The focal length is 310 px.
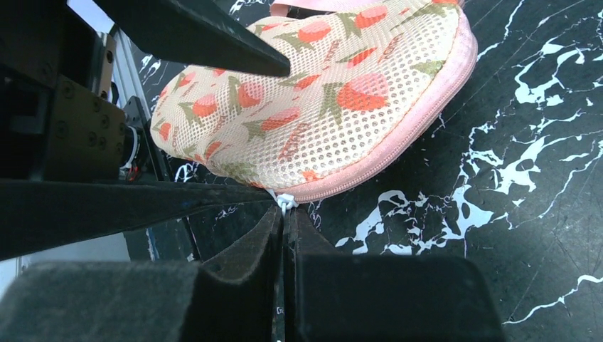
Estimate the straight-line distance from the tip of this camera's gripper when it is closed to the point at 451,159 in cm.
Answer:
12.6

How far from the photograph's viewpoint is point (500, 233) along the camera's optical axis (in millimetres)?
183

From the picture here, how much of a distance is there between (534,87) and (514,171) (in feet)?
0.17

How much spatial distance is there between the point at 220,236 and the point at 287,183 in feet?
0.72

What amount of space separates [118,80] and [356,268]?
0.66 metres

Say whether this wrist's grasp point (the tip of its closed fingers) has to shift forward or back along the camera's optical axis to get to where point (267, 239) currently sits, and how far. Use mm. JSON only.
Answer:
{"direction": "back", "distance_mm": 54}

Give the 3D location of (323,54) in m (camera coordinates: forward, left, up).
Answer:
(0.193, -0.014, 0.075)

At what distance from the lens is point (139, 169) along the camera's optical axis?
444mm

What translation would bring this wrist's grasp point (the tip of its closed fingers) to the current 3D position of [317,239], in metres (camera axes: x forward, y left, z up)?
(-0.053, -0.013, -0.003)

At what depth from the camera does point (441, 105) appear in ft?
0.40

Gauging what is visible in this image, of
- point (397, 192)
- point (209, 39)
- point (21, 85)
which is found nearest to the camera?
point (21, 85)

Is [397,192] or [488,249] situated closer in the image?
[488,249]

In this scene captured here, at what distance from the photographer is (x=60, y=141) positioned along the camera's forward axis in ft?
0.36

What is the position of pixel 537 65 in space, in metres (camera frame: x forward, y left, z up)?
(0.188, -0.146, 0.067)

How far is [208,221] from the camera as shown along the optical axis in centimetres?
33.9

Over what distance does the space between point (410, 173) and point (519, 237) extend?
0.247ft

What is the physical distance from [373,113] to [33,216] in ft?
0.37

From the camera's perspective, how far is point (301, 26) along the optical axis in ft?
0.70

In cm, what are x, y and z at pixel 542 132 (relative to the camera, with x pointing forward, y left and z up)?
(18.1, -14.2, 2.5)

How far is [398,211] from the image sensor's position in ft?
0.73

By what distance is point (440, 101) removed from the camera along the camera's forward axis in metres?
0.12

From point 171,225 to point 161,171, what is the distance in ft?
0.27

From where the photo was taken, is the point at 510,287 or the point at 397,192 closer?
the point at 510,287

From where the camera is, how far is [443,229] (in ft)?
0.66

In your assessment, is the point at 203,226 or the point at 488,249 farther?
the point at 203,226

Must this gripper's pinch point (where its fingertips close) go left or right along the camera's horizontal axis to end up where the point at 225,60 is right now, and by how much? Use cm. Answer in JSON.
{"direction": "left", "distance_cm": 2.8}

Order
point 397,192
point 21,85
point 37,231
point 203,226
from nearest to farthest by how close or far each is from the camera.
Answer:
point 37,231
point 21,85
point 397,192
point 203,226
